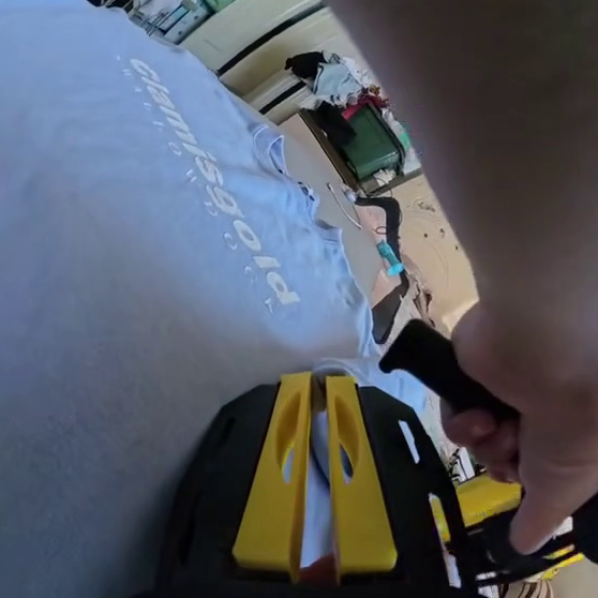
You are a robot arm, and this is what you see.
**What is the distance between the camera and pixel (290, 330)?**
0.26 m

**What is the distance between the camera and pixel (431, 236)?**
2.25 m

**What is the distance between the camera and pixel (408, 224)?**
2.29 m

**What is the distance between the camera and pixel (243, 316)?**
0.21 m

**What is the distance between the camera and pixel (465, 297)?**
2.21 m

